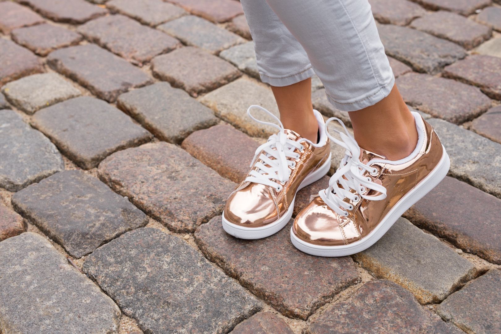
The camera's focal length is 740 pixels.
As far as I can tell, the worn stone block at (x=277, y=269) is 97.4 cm from the camera.
Relative to the camera, the white rubber sole at (x=385, y=220) sits at a depth of 99.8 cm.
From where the picture was taken, the metallic rose gold sneaker at (x=367, y=195) is about 97.6 cm away.
Measured point to point, the white shoelace at (x=349, y=176) and the white rubber sole at (x=385, y=220) are 7.9 cm apart.
